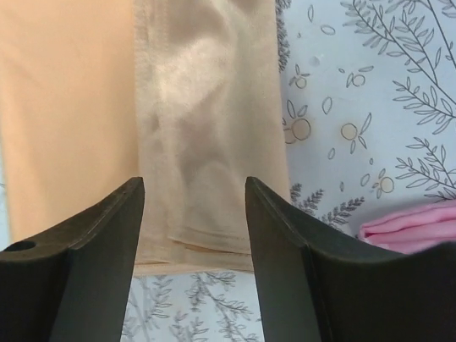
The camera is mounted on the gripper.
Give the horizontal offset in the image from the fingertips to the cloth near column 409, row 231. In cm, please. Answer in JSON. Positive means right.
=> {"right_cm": 10.4}
